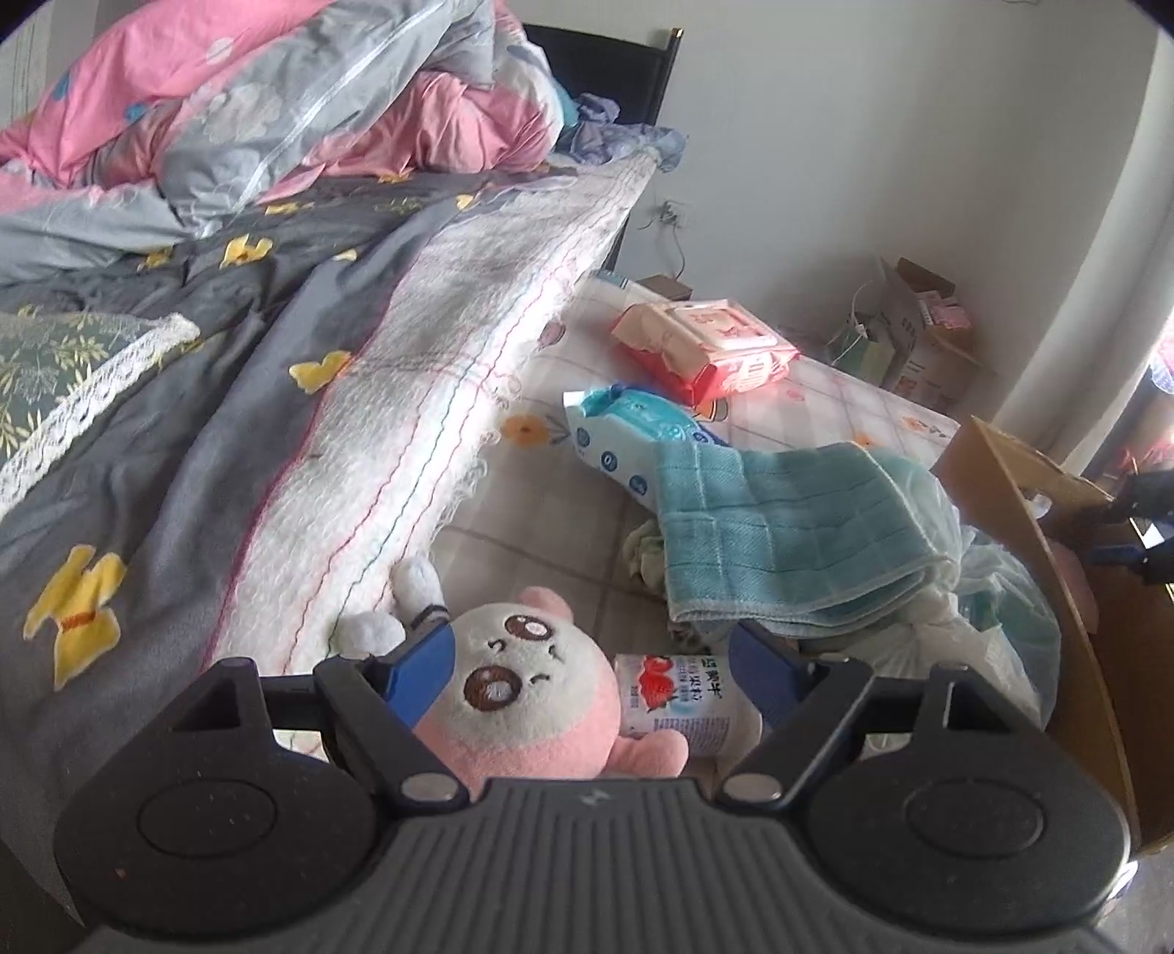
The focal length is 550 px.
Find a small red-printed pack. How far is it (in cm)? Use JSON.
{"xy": [703, 349], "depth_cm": 47.0}
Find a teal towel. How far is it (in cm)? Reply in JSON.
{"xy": [808, 544], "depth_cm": 28.3}
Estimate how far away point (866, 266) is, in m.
1.729
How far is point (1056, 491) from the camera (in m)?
0.416
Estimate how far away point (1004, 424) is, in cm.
141.8
